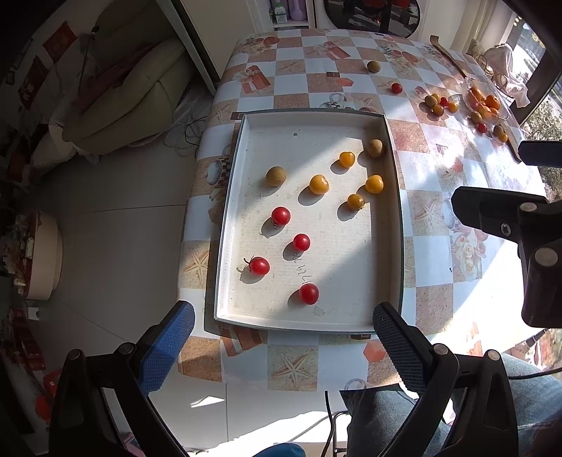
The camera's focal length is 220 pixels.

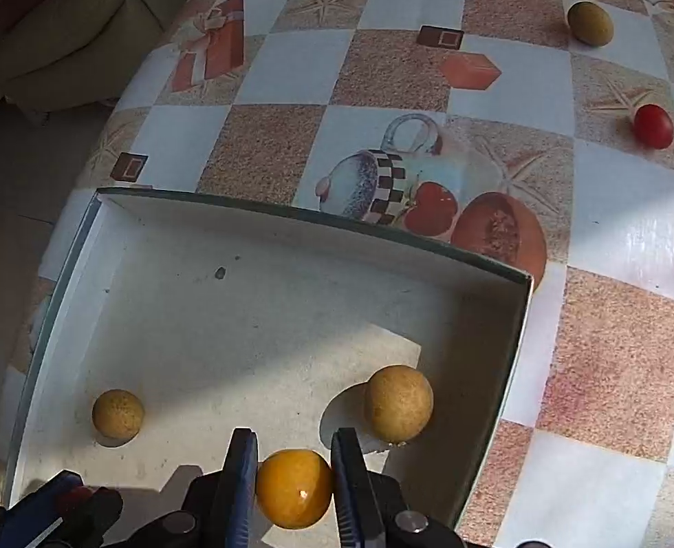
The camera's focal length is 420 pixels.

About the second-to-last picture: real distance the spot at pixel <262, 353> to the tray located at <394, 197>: 253 millimeters.
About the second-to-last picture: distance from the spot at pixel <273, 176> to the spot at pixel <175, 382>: 1101 millimeters.
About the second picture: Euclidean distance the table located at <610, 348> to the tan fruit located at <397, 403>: 91 millimeters.
